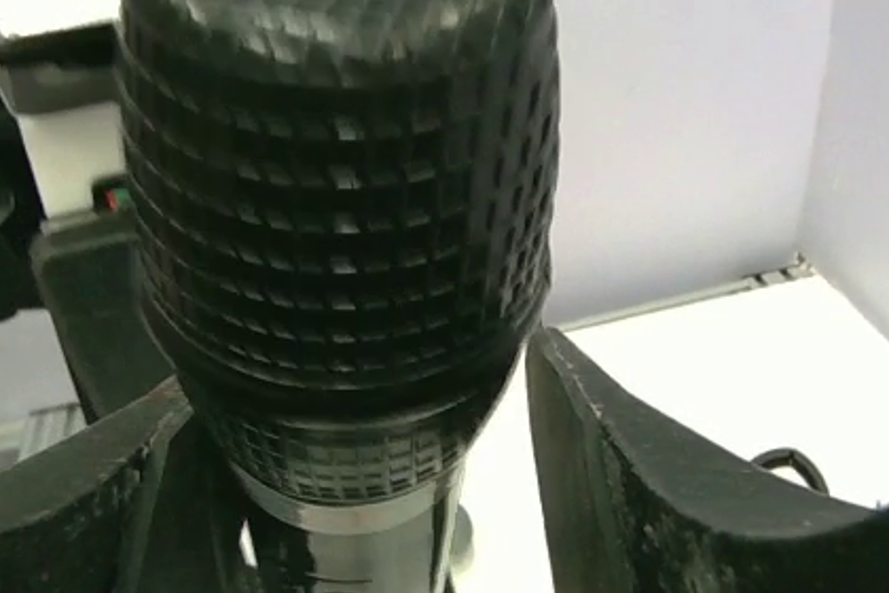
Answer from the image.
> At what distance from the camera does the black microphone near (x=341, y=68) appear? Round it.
0.07 meters
